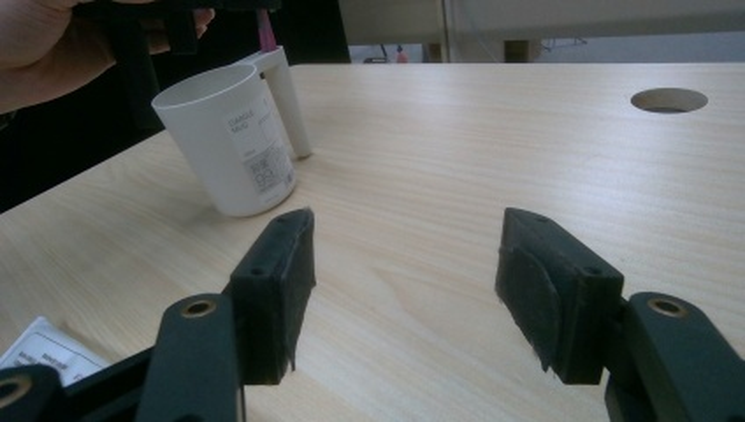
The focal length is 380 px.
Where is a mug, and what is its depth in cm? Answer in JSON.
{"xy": [231, 146], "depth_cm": 25.9}
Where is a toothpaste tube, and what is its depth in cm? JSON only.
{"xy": [44, 350], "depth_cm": 20.3}
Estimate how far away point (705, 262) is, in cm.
17.8
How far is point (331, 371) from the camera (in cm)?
17.7
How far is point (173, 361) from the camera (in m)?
0.055
